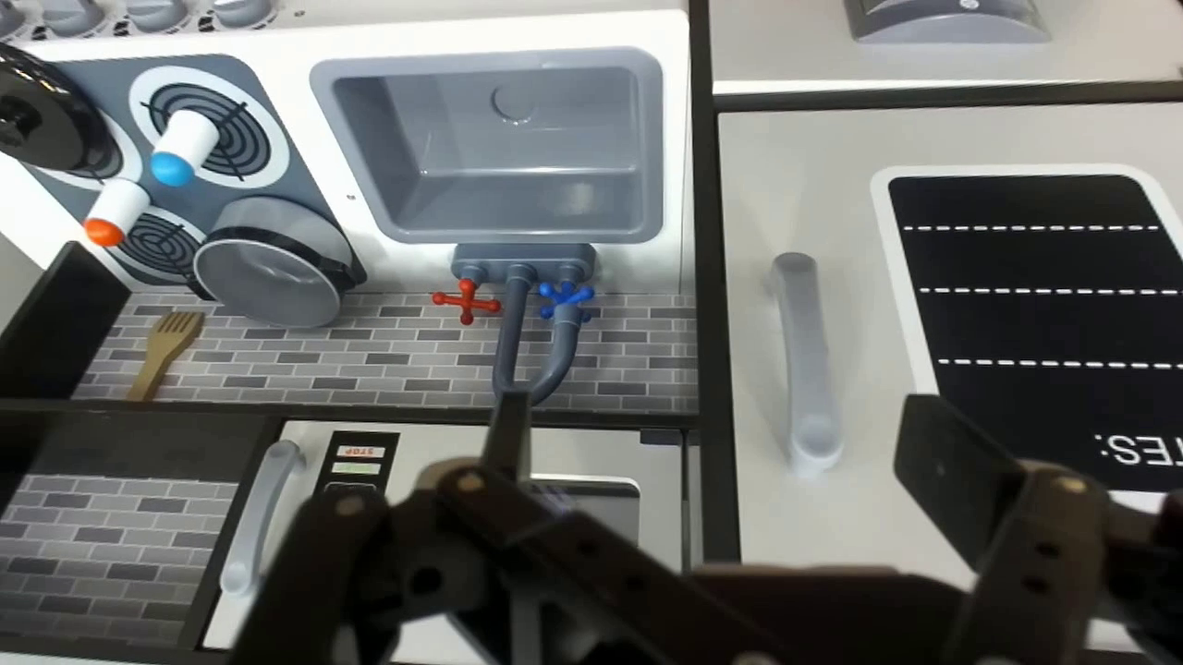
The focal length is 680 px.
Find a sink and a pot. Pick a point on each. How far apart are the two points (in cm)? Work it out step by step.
Sink: pixel (504, 227), depth ≈ 59.8 cm
Pot: pixel (278, 268), depth ≈ 60.2 cm
Gap across the image ≈ 20.3 cm
Depth gap = 60.2 - 59.8 = 0.4 cm
Distance = √(gap across the image² + depth gap²) = √(20.3² + 0.4²) = 20.3 cm
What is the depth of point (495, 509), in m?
0.107
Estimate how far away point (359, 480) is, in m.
0.442
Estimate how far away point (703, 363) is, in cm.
29.2
